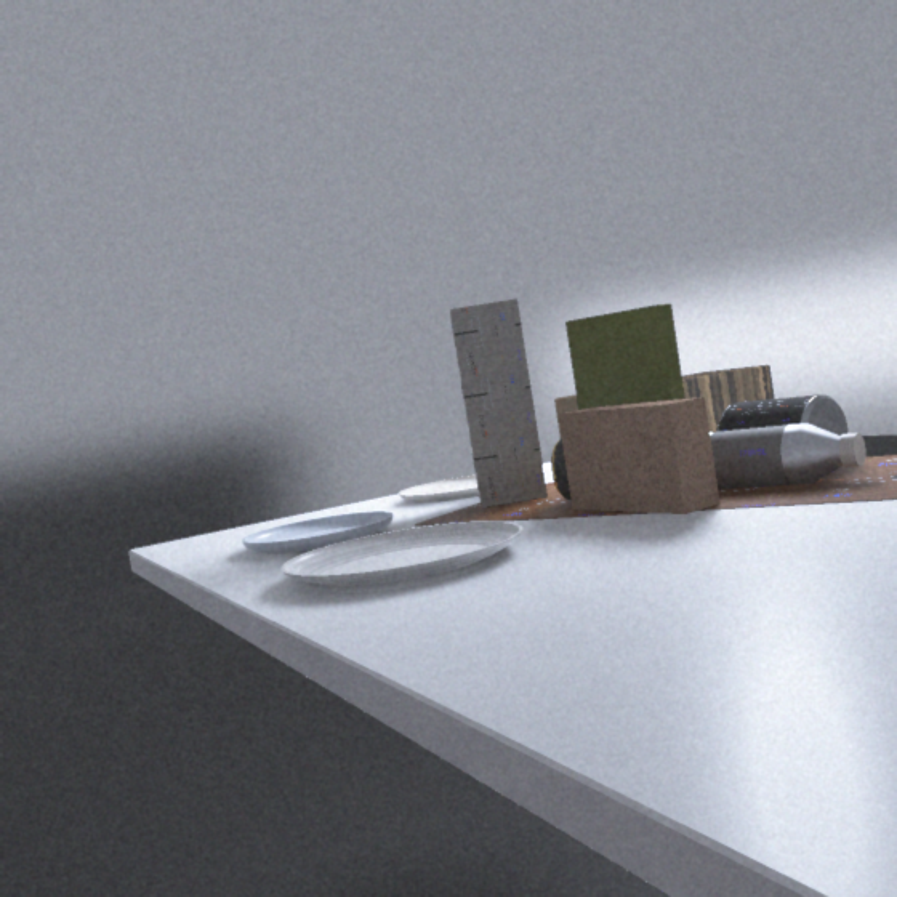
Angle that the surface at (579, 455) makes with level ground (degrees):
90
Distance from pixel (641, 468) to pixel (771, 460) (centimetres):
12.2
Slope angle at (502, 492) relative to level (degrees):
90
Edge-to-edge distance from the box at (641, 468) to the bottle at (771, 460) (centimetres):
4.3
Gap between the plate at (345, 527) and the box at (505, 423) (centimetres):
10.2
